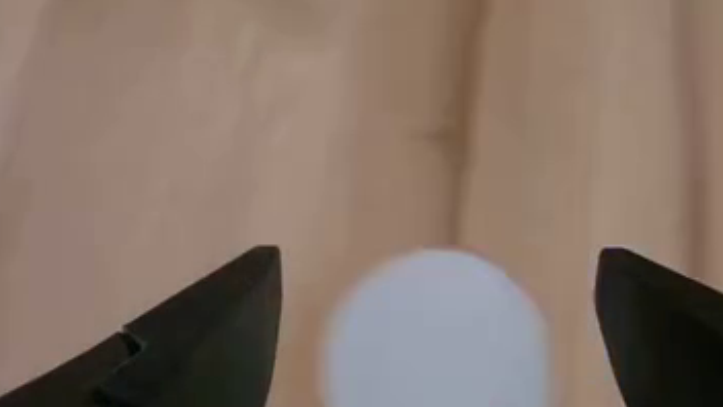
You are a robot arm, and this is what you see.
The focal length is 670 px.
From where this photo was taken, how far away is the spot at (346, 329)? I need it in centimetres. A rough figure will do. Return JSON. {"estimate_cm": 14}
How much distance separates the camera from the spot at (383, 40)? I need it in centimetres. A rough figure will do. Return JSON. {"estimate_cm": 22}
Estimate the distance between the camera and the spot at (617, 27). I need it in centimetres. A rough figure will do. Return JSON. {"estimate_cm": 23}
